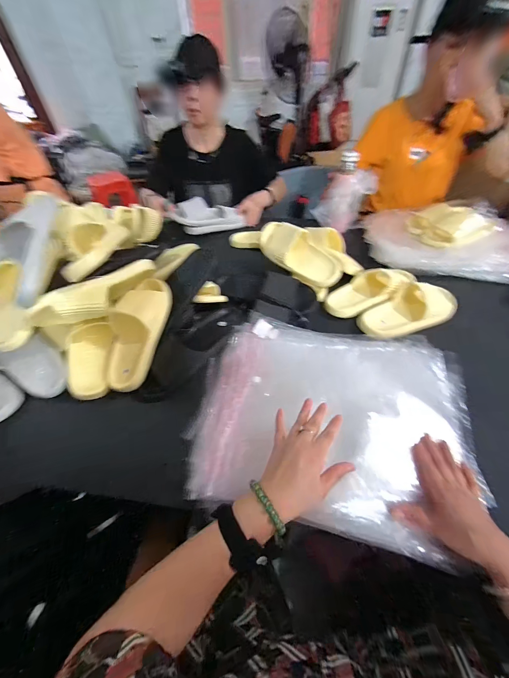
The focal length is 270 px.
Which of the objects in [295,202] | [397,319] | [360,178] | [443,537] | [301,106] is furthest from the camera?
[301,106]

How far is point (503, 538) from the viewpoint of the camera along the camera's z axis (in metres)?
0.325

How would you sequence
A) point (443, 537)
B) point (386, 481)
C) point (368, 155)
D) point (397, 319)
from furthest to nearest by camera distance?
point (368, 155), point (397, 319), point (386, 481), point (443, 537)

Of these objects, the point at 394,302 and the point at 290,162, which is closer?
the point at 394,302

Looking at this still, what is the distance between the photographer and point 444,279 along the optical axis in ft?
2.713

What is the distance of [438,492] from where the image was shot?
37.3 cm

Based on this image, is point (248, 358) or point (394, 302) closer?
point (248, 358)

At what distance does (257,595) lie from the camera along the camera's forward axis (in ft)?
1.587

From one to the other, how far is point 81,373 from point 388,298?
2.314 feet

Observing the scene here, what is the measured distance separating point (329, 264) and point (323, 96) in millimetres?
2208

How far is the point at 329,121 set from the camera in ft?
7.265

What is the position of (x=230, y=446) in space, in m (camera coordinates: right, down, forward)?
(-0.038, 0.176, 0.440)

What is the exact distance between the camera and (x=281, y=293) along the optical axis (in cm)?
66.7

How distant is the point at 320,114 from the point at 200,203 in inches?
78.57

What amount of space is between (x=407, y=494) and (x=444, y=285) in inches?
27.46

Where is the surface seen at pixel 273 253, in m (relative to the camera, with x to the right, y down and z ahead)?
(0.051, -0.236, 0.742)

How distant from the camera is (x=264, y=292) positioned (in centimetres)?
64.9

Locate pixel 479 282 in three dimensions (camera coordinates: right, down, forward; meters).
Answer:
(0.641, -0.160, 0.766)

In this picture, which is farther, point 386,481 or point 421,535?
point 386,481

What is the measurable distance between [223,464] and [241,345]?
23.0 centimetres

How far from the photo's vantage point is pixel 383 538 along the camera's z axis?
14.45 inches

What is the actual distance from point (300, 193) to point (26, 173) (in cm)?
128.6

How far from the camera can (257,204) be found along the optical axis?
3.404ft
